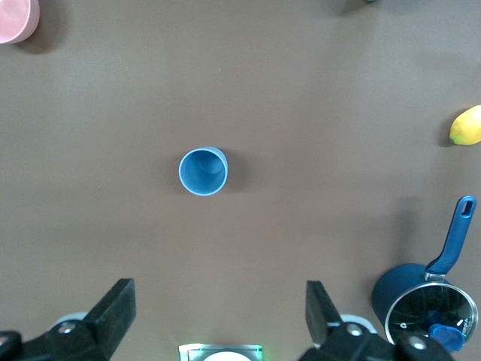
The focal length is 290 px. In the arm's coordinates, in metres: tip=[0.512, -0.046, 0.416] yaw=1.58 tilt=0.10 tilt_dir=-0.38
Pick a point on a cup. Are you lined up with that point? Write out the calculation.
Cup: pixel (203, 167)
Going straight down, the gripper lands at: (243, 166)
Gap right in the image ≈ -0.079 m
Gap up in the image ≈ 0.000 m
Image right, in the arm's axes = (cos(yaw), sin(yaw)) = (cos(1.58), sin(1.58)) = (-0.009, 1.000)
Image up, in the arm's axes = (-sin(yaw), cos(yaw)) = (-1.000, -0.009)
Move = gap right × image right + gap up × image up = -0.079 × (-0.009, 1.000) + 0.000 × (-1.000, -0.009) = (0.001, -0.079) m
Target = tip + move = (0.512, -0.046) + (0.001, -0.079) = (0.513, -0.125) m
Distance to move = √(0.001² + (-0.079)²) = 0.079 m
Lined up (within 0.02 m)? 0.079 ≥ 0.02, so no
